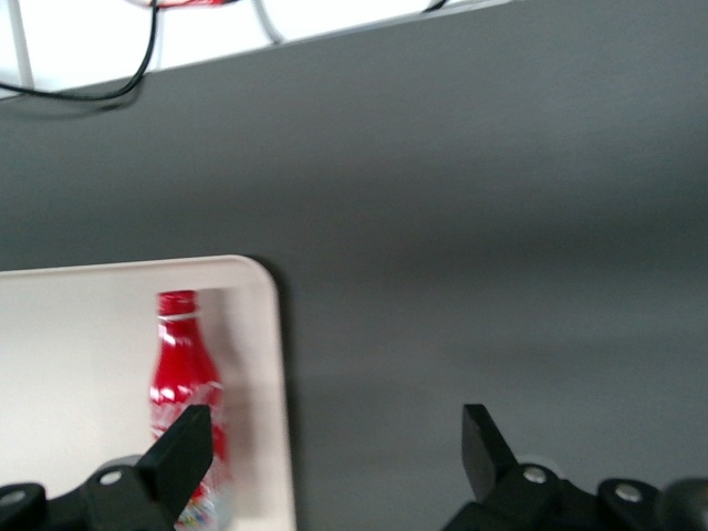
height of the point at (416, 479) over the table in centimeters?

0.0 centimetres.

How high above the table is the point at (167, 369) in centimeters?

5.4 centimetres.

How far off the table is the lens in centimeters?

33.8 centimetres.

